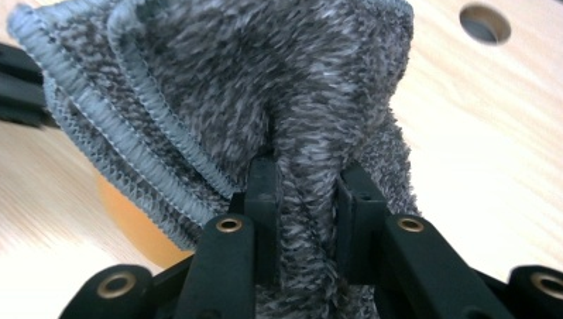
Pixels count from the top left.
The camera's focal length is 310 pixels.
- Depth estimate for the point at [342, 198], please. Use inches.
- 3.3 inches
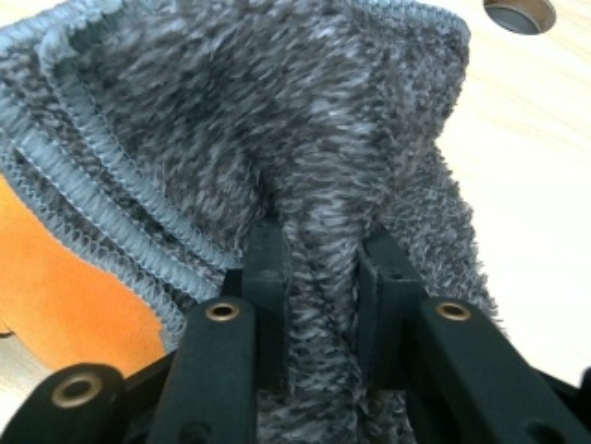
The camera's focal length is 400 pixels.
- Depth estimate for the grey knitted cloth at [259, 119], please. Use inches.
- 3.4 inches
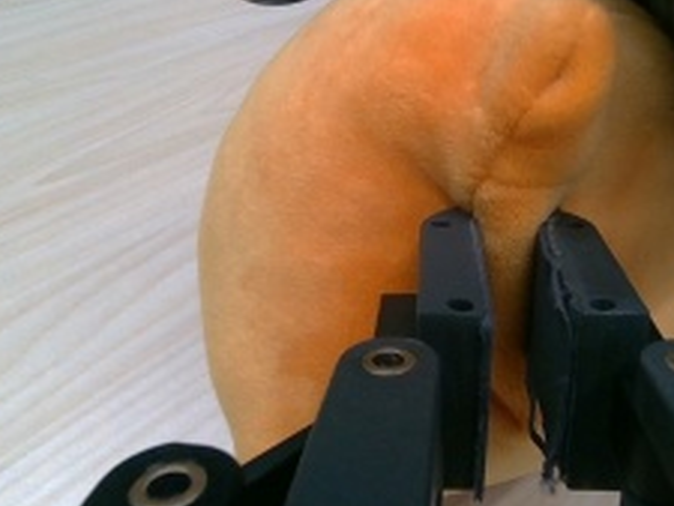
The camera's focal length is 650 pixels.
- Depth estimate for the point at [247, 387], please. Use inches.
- 5.3 inches
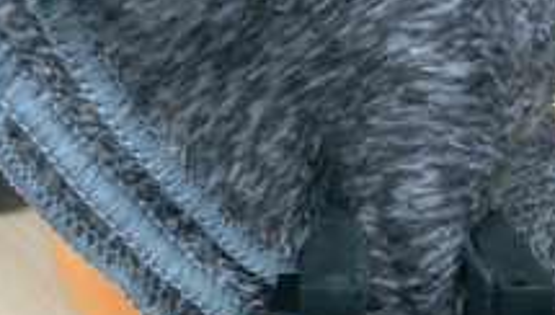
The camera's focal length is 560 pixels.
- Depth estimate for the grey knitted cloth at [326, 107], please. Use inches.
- 3.7 inches
